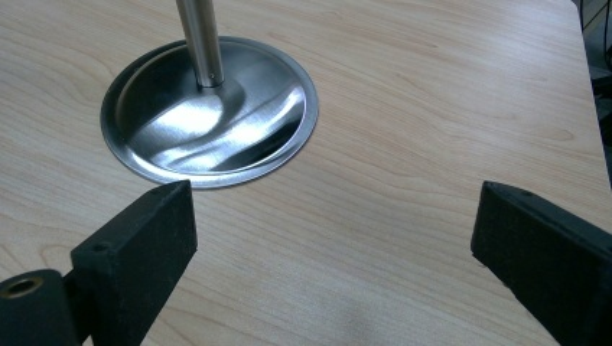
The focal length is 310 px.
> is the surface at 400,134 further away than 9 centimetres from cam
yes
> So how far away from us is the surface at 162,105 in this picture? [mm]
206 millimetres
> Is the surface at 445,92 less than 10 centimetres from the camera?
no
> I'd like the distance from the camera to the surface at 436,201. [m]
0.19 metres
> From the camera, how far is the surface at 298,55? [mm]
258 millimetres
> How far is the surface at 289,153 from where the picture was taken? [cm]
20 centimetres
